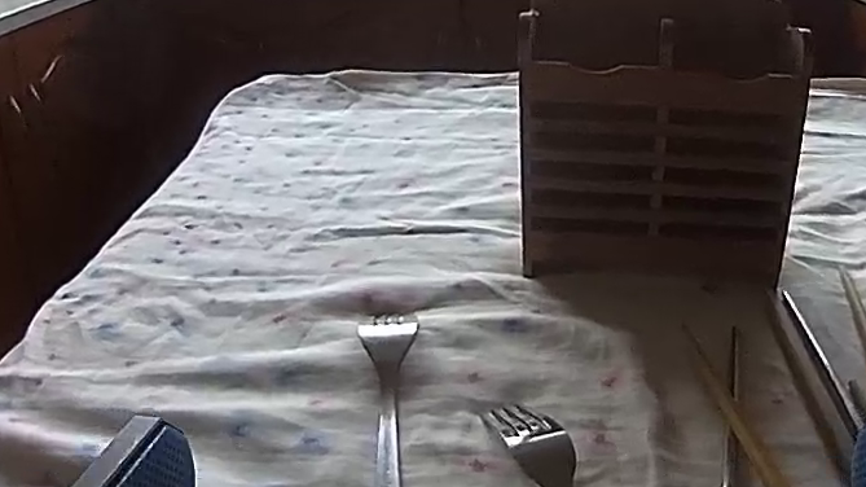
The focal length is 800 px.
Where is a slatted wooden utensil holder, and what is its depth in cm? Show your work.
Pixel: (660, 73)
Edge pixels: (521, 94), (805, 107)
Apparent span = √((805 - 521)² + (107 - 94)²) = 284 px
Actual span ≈ 14.3 cm
Depth = focal length · actual span / apparent span = 800 · 14.3 / 284 = 40.3 cm
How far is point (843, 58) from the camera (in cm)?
139.4
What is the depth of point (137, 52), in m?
1.46
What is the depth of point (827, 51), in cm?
141.7
